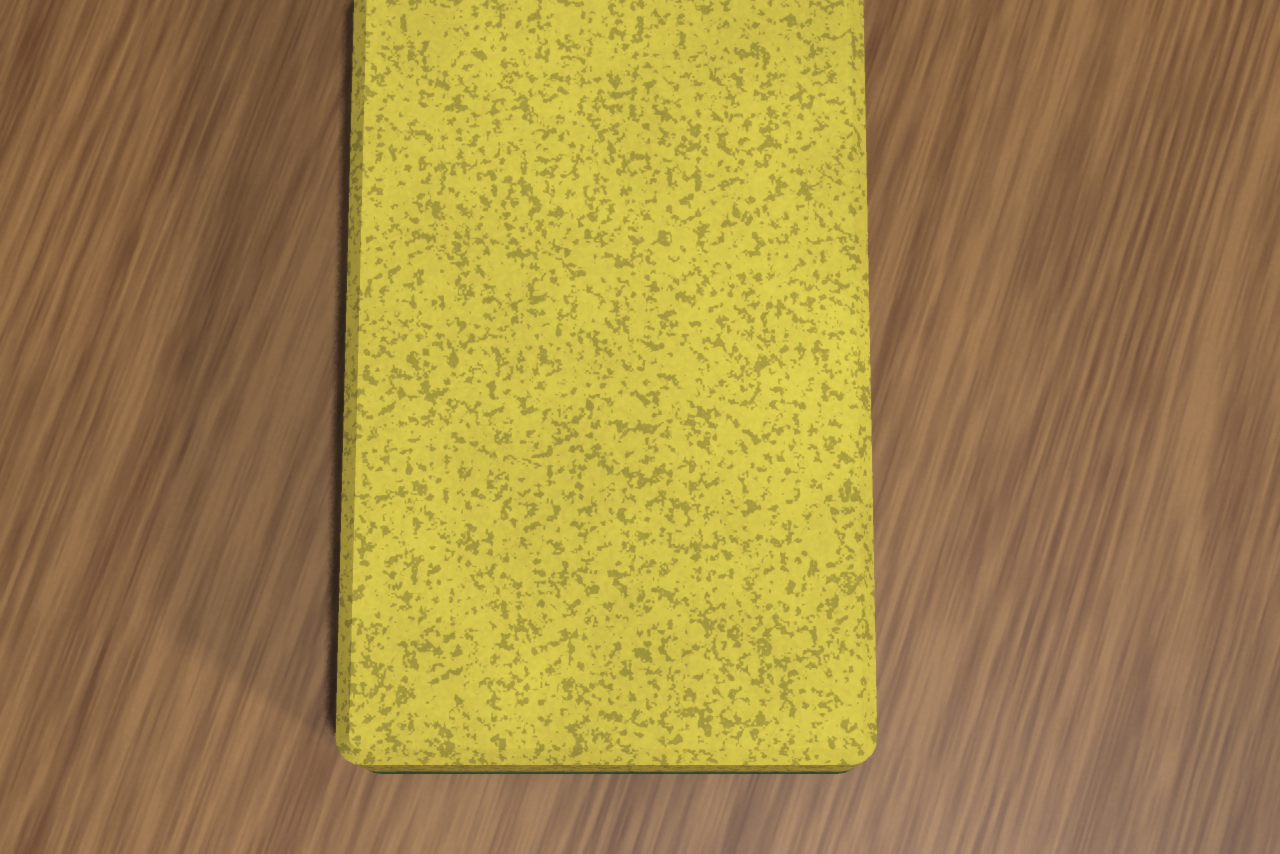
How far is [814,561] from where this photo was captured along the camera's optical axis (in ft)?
1.022

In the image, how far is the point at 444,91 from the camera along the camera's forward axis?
1.064 feet

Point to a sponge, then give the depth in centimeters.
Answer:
(607,390), 31.6 centimeters

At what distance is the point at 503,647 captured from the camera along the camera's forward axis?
1.016 ft

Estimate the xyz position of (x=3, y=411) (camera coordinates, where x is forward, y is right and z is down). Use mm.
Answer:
(343, -92, -2)

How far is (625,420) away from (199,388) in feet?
0.222

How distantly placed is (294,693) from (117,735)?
0.025 m

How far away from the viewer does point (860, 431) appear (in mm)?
315

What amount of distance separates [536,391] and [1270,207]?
0.373 feet

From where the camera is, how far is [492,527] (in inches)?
12.31

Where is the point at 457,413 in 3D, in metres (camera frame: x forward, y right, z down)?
(0.316, -0.024, -0.002)

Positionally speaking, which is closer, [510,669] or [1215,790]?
[510,669]

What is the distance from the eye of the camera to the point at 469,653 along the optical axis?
1.015ft

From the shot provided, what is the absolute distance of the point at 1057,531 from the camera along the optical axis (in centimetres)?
33.9

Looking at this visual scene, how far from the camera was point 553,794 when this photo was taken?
33.2 cm

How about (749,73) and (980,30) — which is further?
(980,30)

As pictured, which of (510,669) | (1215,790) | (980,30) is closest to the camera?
(510,669)

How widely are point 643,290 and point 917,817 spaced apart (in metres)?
0.083
